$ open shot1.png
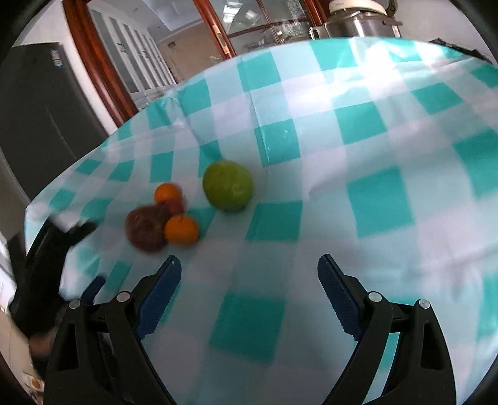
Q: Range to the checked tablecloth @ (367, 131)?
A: approximately 0.178 m
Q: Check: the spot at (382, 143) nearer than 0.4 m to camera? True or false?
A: true
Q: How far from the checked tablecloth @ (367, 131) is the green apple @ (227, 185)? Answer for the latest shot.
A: approximately 0.175 m
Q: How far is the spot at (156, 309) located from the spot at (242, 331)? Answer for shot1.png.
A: approximately 0.085 m
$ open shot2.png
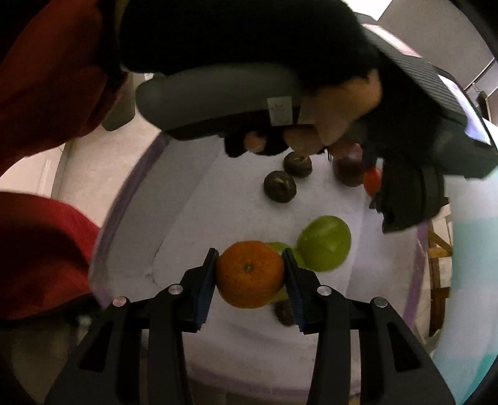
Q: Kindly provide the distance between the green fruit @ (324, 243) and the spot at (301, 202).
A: approximately 0.092 m
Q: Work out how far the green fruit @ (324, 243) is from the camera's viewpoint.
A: approximately 0.177 m
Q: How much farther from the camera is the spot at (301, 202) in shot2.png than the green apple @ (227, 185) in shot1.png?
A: 0.049 m
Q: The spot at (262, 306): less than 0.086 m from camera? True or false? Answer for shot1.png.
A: false
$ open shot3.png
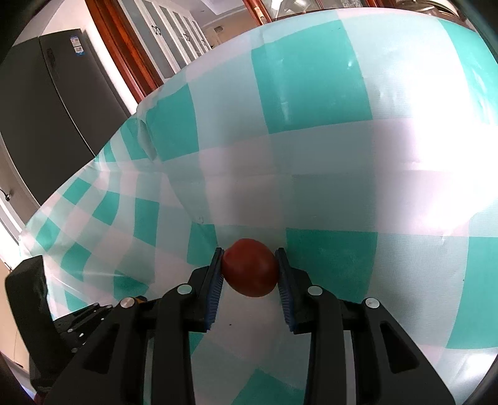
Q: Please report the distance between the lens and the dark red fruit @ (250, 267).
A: approximately 0.102 m
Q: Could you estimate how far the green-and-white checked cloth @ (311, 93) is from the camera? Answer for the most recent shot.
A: approximately 0.080 m
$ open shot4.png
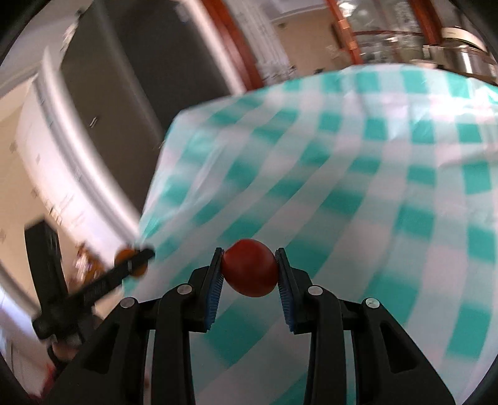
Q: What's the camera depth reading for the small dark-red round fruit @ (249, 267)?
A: approximately 0.103 m
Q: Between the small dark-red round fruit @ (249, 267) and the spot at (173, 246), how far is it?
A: approximately 0.274 m
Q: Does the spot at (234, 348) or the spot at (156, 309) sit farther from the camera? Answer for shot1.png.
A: the spot at (234, 348)
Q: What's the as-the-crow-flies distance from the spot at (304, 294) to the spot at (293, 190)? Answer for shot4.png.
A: approximately 0.264 m
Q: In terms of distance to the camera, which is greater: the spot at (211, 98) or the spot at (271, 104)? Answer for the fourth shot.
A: the spot at (211, 98)
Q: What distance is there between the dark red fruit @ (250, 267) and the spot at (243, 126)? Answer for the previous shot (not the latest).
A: approximately 0.082 m
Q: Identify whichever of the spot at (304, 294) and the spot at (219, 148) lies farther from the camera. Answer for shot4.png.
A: the spot at (219, 148)
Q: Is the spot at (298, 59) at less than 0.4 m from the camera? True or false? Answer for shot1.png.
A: true
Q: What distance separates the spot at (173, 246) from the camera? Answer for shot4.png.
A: approximately 0.334 m
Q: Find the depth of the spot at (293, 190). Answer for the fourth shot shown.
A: approximately 0.327 m
